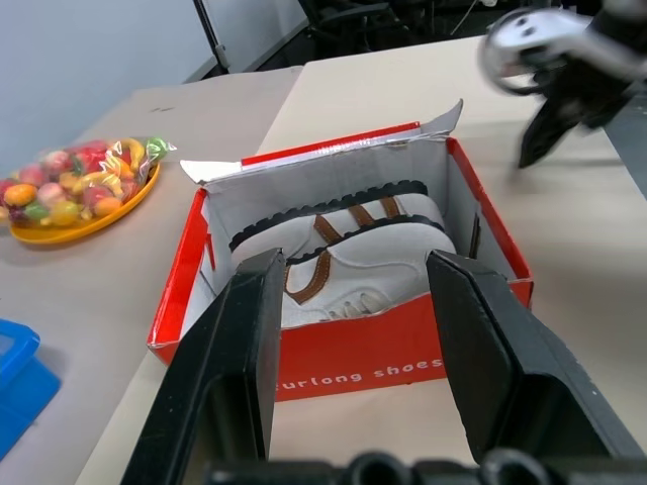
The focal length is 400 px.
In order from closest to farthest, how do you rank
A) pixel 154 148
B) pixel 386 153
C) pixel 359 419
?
pixel 359 419 → pixel 386 153 → pixel 154 148

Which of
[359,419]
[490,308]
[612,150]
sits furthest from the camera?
[612,150]

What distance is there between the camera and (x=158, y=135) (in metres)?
0.590

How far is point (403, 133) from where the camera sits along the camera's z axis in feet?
0.909

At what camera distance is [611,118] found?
0.913ft

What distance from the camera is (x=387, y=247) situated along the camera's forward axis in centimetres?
22.8

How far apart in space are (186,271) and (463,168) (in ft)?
0.592

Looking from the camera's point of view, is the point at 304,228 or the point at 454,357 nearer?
the point at 454,357

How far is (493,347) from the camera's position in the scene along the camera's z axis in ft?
0.212

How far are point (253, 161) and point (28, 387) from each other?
218 millimetres

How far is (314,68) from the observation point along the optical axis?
66.8 cm

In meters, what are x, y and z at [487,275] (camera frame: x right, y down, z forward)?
(0.032, 0.006, 0.077)

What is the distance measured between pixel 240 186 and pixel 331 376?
5.71 inches

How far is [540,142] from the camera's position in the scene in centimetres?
31.3

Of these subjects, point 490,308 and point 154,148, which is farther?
point 154,148

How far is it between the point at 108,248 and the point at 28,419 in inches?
7.11

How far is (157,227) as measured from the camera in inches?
16.36

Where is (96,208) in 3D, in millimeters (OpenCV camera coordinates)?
(-234, -35, 411)

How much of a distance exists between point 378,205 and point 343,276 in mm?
54

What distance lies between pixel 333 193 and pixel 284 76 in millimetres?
455

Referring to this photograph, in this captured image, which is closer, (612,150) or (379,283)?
(379,283)

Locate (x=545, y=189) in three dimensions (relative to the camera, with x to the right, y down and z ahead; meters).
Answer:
(0.188, -0.045, 0.333)

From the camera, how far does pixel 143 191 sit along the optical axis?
43.3 centimetres
